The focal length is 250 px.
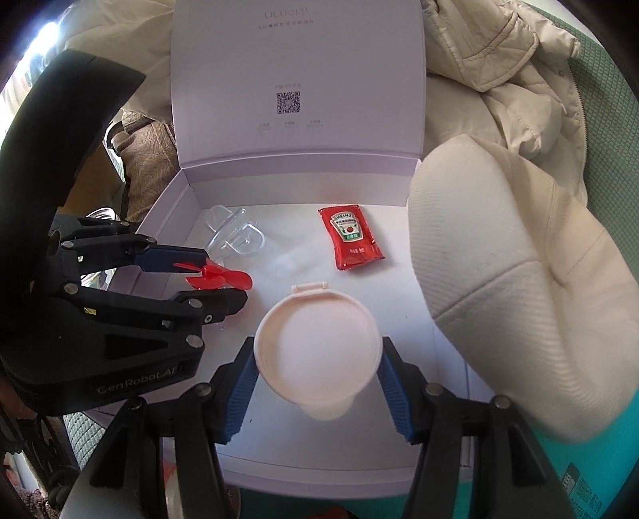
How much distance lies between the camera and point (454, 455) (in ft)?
0.145

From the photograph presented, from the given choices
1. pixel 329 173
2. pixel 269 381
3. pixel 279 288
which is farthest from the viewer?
pixel 329 173

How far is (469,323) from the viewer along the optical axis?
0.062 metres

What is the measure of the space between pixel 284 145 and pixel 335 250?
96mm

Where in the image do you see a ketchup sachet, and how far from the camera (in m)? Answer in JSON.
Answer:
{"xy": [350, 235], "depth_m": 0.190}

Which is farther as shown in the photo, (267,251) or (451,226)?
(267,251)

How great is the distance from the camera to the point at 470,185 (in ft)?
0.248

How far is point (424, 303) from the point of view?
0.161m

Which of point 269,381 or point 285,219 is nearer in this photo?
point 269,381

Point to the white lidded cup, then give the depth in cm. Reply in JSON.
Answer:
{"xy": [318, 347], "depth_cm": 10.7}

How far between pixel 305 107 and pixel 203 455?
0.212 m

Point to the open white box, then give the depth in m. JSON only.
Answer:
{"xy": [403, 451], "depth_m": 0.108}

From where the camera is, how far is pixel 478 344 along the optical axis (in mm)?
61

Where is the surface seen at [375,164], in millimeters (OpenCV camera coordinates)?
(48, -93, 186)

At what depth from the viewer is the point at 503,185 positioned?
7.0 cm

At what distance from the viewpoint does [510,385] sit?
5.3 centimetres

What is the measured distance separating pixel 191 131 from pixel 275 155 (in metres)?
0.083

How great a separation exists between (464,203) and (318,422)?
5.18 inches

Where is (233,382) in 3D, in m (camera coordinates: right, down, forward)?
(-0.031, 0.039, 0.082)

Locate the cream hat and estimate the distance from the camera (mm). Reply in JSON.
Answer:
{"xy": [519, 279], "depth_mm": 48}

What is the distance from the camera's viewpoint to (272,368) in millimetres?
102
